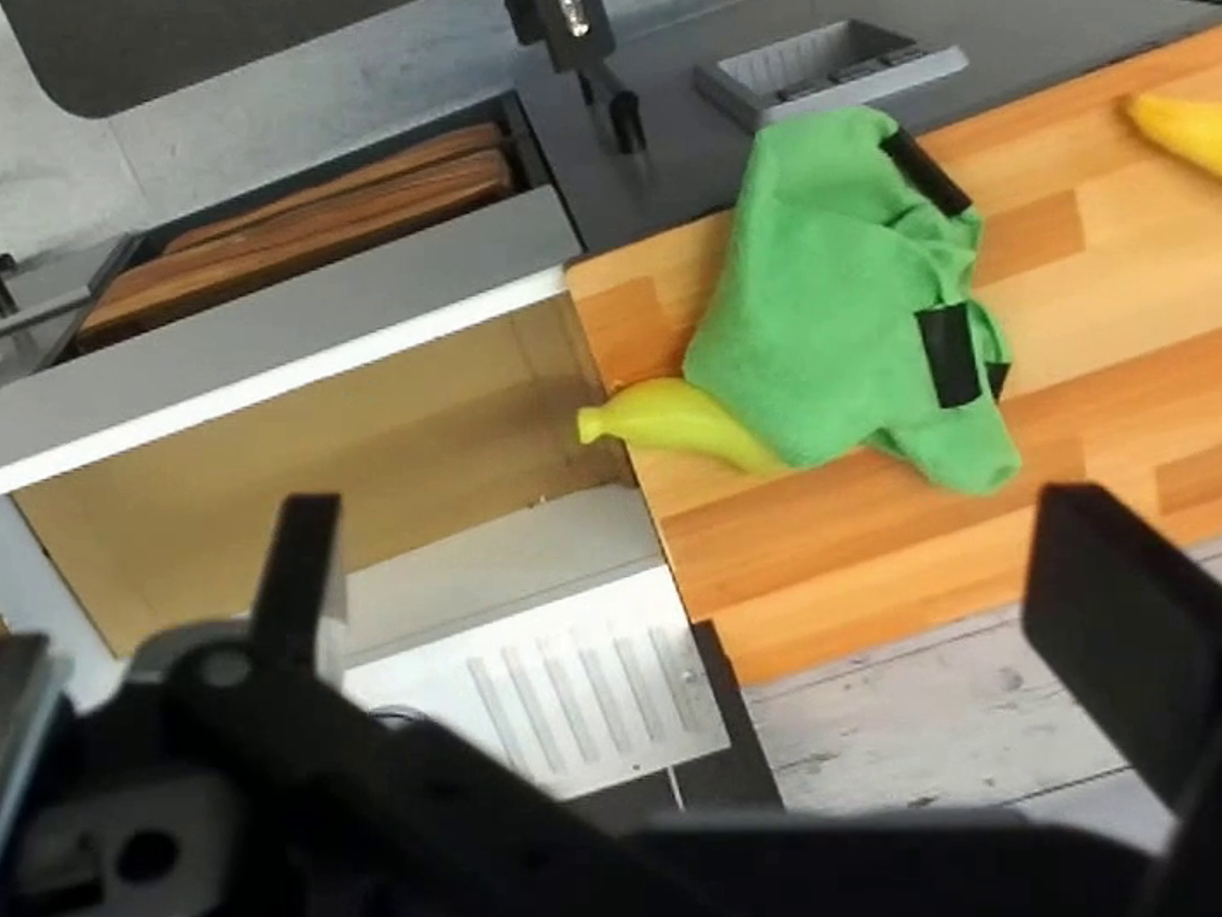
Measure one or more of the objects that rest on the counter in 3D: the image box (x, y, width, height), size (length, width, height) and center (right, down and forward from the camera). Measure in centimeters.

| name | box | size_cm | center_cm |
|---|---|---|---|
| green cloth | [684, 109, 336, 384] | [15.0, 13.8, 4.3] | [11.4, -6.5, 53.8] |
| yellow toy banana | [577, 377, 209, 97] | [8.6, 3.7, 2.7] | [3.0, -1.7, 55.9] |

